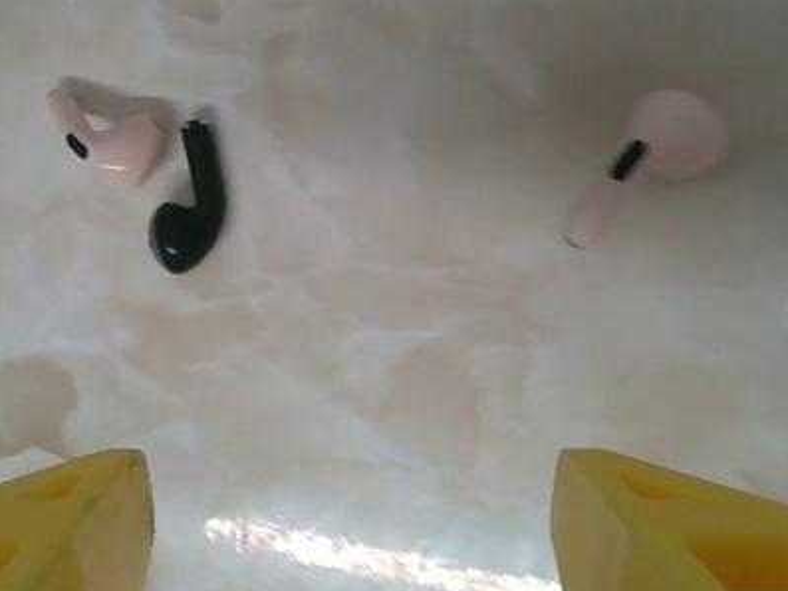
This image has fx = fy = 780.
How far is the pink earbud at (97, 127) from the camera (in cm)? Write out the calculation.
Actual span ≈ 3.0 cm
Edges: (46, 98), (160, 162)
Apparent span = √((160 - 46)² + (162 - 98)²) = 131 px
Distance = focal length × actual span / apparent span = 780 × 3.0 / 131 = 17.9 cm
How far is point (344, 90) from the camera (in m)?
0.16
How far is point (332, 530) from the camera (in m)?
0.17
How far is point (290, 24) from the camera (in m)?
0.16
